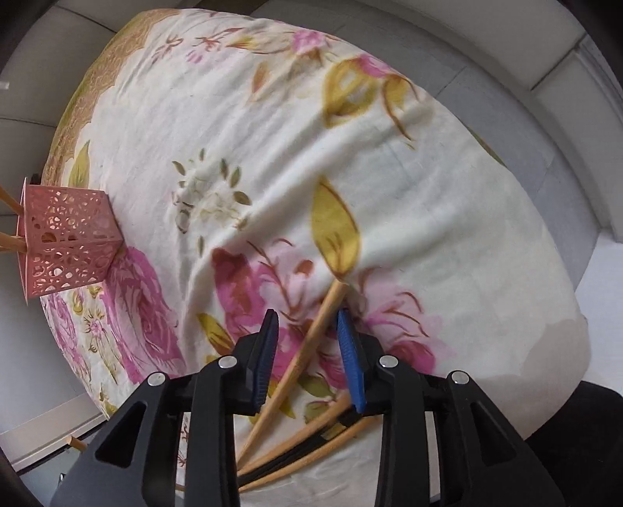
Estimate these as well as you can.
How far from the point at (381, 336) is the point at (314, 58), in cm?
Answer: 17
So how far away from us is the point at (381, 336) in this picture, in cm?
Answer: 12
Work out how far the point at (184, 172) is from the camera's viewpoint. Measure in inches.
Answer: 6
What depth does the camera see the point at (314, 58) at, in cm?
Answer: 11
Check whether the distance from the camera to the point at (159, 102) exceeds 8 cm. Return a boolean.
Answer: True
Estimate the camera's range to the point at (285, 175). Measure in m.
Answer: 0.13
